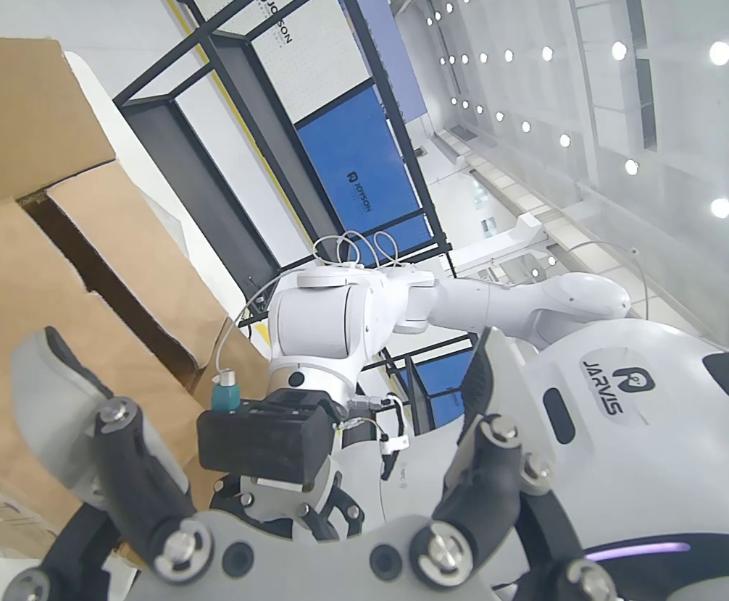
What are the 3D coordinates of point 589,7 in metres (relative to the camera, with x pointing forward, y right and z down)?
(4.645, 2.892, -3.747)

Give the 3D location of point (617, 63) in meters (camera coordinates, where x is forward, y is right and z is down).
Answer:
(4.658, 3.198, -2.990)

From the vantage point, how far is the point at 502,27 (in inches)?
215.49

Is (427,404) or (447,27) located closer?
(427,404)

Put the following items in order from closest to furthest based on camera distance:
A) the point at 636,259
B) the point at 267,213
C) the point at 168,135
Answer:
the point at 168,135 < the point at 267,213 < the point at 636,259

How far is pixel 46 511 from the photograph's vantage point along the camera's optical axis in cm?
18.3

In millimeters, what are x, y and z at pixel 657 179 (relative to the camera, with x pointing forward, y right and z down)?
(4946, 3857, -1597)

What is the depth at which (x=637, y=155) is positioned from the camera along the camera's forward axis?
16.526ft

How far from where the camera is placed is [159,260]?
366 mm

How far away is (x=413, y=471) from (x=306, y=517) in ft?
1.01

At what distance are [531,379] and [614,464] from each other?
142mm

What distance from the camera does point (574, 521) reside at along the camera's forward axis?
1.104 ft

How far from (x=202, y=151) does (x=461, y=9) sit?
598.6 cm

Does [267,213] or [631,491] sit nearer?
[631,491]

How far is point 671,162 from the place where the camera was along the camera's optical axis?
4675 millimetres

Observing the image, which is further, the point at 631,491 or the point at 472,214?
the point at 472,214

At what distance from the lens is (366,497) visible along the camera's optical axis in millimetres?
511

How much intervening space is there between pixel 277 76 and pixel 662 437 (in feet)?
10.13

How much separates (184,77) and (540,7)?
5.28 metres

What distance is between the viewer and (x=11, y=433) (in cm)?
17.9

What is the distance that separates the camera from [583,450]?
35.0 cm

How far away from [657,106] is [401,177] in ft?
12.76

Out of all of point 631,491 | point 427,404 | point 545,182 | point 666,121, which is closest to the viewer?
point 631,491
